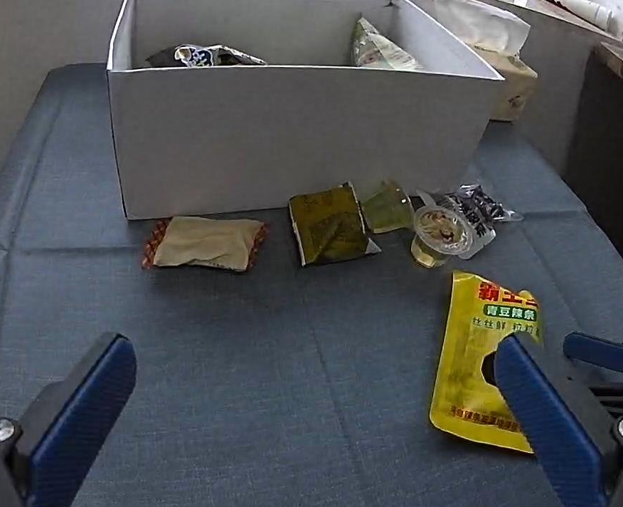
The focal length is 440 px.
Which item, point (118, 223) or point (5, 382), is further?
point (118, 223)

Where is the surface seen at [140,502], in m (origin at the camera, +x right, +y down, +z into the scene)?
(-0.086, 0.128, 0.184)

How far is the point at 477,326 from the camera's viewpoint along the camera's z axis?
270 millimetres

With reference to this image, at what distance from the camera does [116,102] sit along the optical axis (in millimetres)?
229

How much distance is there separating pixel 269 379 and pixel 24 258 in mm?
190

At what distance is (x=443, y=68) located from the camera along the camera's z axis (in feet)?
1.208

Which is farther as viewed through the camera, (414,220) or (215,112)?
(414,220)

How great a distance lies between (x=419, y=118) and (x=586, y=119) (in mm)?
649

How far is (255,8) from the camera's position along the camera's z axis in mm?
390

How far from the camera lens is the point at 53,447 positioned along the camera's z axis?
0.225 ft

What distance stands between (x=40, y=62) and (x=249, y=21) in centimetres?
27.6

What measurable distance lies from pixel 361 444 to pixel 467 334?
9.9 centimetres

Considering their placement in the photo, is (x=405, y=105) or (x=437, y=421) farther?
(x=405, y=105)

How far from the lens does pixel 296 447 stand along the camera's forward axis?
0.722 feet

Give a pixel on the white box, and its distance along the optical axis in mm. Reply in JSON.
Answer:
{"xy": [285, 137], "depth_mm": 284}

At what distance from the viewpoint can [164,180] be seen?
0.931ft

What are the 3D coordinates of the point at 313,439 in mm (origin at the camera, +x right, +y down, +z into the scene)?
(1, 102, 225)

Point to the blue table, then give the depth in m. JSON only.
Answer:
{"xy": [255, 391], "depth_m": 0.238}

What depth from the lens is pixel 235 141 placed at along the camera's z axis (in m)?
0.275
